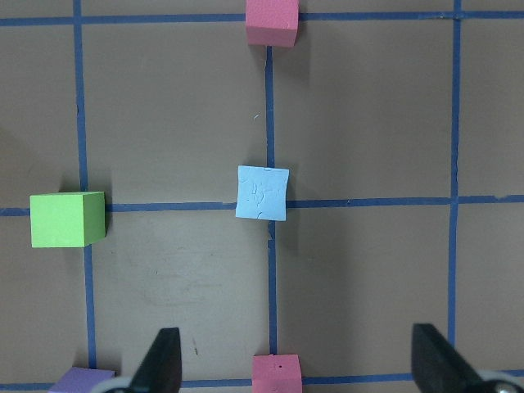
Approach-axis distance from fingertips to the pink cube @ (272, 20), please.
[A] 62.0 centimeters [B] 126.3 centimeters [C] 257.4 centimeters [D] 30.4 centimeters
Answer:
D
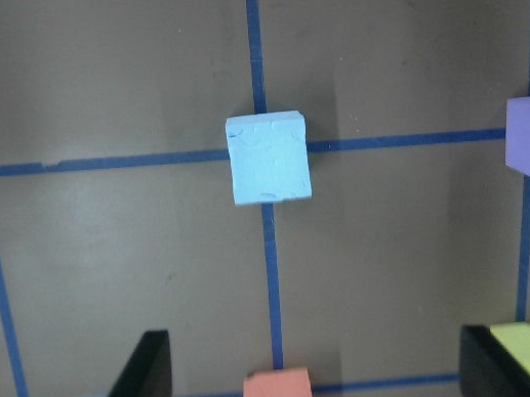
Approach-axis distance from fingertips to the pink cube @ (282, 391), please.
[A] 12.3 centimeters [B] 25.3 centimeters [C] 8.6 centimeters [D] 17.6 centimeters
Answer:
B
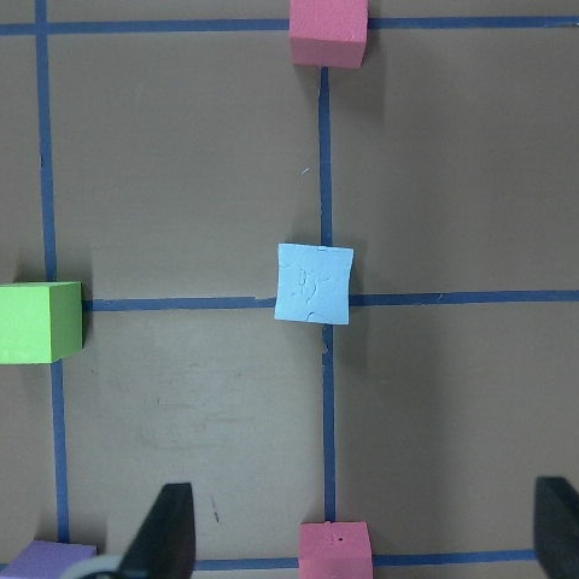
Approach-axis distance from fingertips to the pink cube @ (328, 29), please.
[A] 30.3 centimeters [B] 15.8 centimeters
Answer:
A
